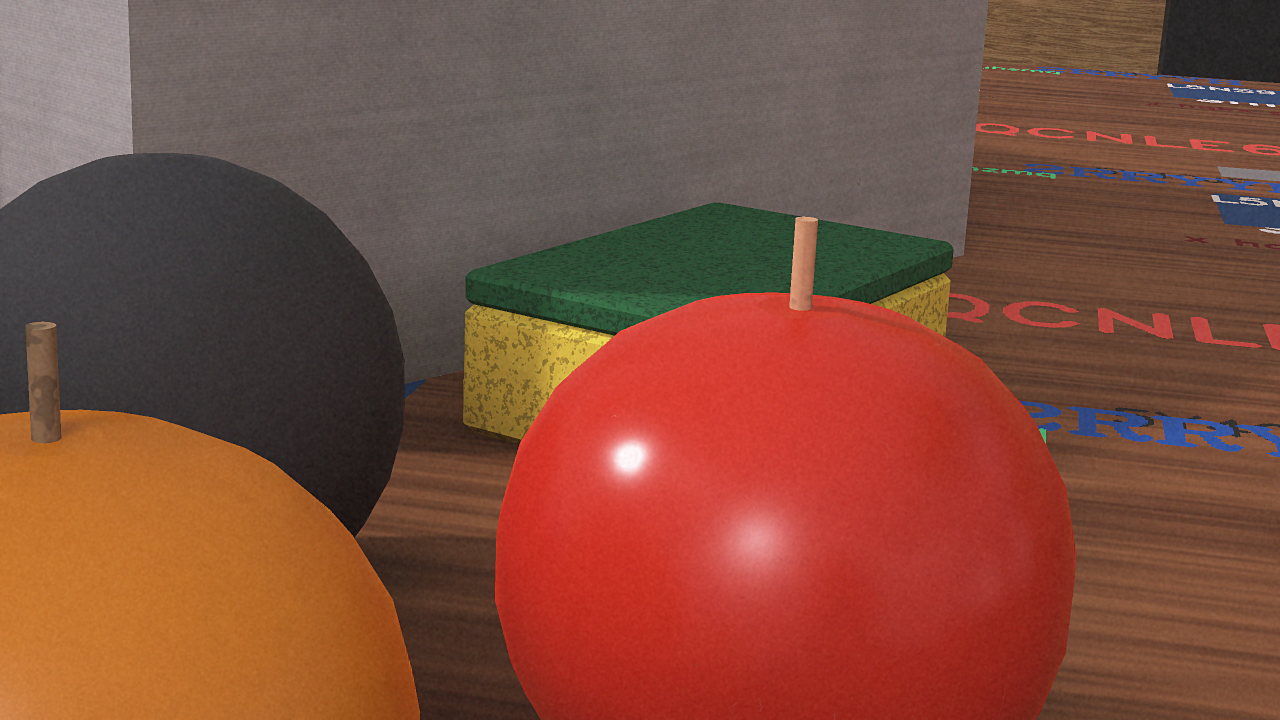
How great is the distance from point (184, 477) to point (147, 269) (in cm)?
7.9

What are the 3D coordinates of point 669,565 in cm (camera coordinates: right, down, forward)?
(0.3, 2.1, 18.6)

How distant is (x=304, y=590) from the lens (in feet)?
0.51

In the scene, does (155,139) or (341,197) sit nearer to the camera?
(155,139)

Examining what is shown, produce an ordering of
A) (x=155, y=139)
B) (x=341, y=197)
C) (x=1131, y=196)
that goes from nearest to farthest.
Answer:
(x=155, y=139) < (x=341, y=197) < (x=1131, y=196)

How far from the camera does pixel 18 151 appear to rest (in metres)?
0.35

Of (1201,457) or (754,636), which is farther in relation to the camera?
(1201,457)

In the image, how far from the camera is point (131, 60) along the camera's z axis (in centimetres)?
31.7

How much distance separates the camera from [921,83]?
484mm

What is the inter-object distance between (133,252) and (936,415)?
4.09 inches

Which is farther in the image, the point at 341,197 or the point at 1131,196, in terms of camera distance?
the point at 1131,196

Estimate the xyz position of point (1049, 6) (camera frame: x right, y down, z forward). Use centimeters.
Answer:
(79.3, -68.4, 357.6)

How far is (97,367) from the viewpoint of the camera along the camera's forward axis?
22.6 cm

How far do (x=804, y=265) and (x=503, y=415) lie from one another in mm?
147

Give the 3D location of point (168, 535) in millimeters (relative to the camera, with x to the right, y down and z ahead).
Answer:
(-38, 14, 150)

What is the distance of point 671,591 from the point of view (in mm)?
186

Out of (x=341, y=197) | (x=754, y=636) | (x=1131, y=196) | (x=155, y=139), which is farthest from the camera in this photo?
(x=1131, y=196)

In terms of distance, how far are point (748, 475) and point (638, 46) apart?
0.23 metres

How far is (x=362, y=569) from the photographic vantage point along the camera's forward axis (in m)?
0.17

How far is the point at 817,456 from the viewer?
0.612 ft

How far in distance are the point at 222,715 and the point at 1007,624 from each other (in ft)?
0.28

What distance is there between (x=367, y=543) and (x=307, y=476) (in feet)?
0.20

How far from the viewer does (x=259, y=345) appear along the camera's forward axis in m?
0.23
